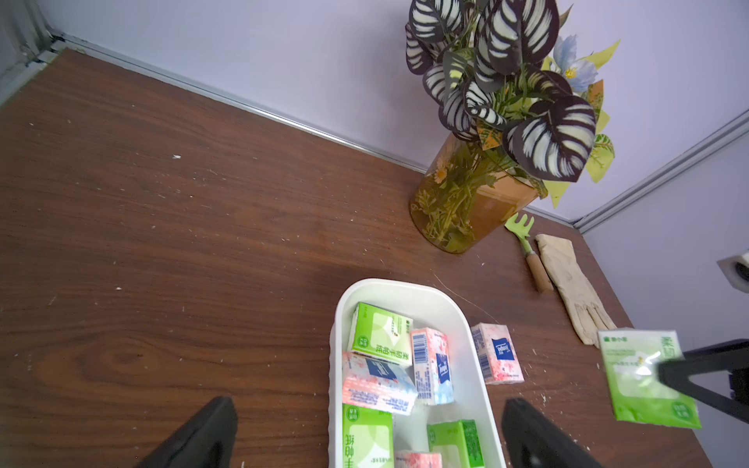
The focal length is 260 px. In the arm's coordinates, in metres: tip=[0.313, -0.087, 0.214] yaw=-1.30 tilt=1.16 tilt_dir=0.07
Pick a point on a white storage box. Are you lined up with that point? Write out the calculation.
White storage box: at (422, 303)
Where the gripper would land if lowered vertically: (284, 441)
Gap right in the picture ≈ 0.136 m
Gap up in the picture ≈ 0.136 m
Picture right, in the arm's axes = (cos(yaw), sin(yaw)) = (cos(-1.30), sin(-1.30)) = (0.267, -0.964)
Picture up, in the arm's axes = (-sin(yaw), cos(yaw)) = (0.964, 0.267)
Move = gap right * picture right + gap up * picture up = 0.136 * (0.267, -0.964) + 0.136 * (0.964, 0.267) = (0.167, -0.095) m
Target = tip + move = (0.313, -0.087) + (0.167, -0.095) = (0.480, -0.182) m
Distance to move = sqrt(0.167^2 + (-0.095)^2) = 0.192 m
Lined up (within 0.02 m)? 0.192 >= 0.02, so no
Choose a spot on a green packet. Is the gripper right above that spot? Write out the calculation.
Green packet: at (646, 402)
Where the gripper would land if lowered vertically: (284, 441)
Gap right in the picture ≈ 0.278 m
Gap up in the picture ≈ 0.023 m
Picture right, in the arm's axes = (cos(yaw), sin(yaw)) = (cos(-1.30), sin(-1.30)) = (0.267, -0.964)
Picture up, in the arm's axes = (-sin(yaw), cos(yaw)) = (0.964, 0.267)
Move = gap right * picture right + gap up * picture up = 0.278 * (0.267, -0.964) + 0.023 * (0.964, 0.267) = (0.096, -0.262) m
Target = tip + move = (0.313, -0.087) + (0.096, -0.262) = (0.409, -0.349) m
Distance to move = sqrt(0.096^2 + (-0.262)^2) = 0.279 m
Lined up (within 0.02 m)? 0.279 >= 0.02, so no
